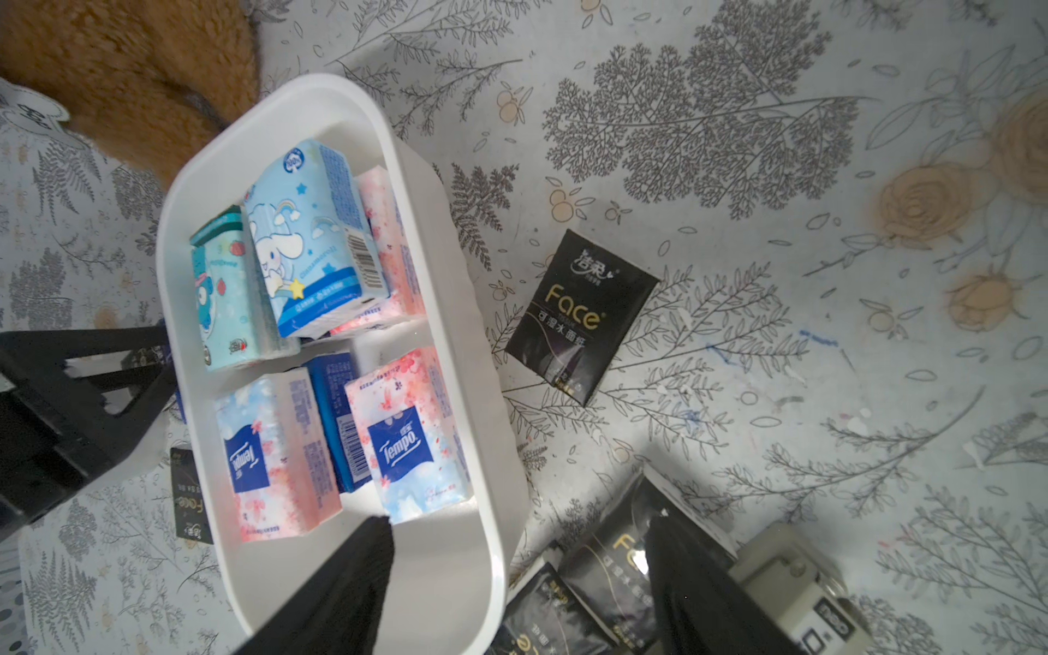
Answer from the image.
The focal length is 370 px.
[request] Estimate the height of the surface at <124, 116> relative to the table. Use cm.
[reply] roughly 5.9 cm
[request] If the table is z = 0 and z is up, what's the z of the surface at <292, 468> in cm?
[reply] roughly 5.8 cm
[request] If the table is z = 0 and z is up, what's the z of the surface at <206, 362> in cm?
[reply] roughly 5.9 cm
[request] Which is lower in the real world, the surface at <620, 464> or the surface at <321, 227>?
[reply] the surface at <620, 464>
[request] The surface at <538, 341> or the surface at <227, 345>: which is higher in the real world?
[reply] the surface at <227, 345>
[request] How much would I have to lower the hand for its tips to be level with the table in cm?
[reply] roughly 9.8 cm
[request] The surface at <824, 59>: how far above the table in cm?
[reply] roughly 0.0 cm
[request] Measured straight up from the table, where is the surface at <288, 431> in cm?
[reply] roughly 5.6 cm
